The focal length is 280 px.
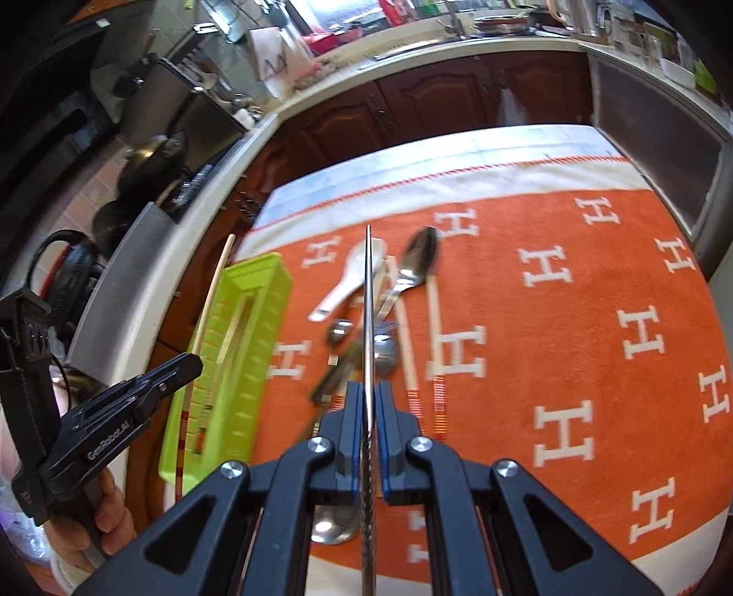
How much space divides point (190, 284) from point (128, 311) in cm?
13.6

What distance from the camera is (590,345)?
169 millimetres

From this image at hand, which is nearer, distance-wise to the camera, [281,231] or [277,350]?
[277,350]

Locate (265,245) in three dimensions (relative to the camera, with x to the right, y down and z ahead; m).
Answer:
(-0.168, -0.116, 0.429)

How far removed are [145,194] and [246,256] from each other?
0.466m

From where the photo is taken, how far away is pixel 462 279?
0.249 metres

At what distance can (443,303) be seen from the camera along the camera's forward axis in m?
0.245

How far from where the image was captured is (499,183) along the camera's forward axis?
0.289m

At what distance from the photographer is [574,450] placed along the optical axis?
0.461 ft

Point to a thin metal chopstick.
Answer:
(368, 298)

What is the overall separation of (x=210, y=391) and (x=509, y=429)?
0.336 m

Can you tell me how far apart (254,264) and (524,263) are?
31.5 cm

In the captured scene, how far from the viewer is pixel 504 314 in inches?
8.48

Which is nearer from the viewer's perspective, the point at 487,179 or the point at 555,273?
the point at 555,273

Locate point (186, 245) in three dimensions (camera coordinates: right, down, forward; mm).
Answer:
(-333, -132, 427)

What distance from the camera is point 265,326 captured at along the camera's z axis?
29.4 centimetres

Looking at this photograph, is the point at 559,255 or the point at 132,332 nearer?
the point at 559,255

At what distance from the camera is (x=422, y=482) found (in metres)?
0.069
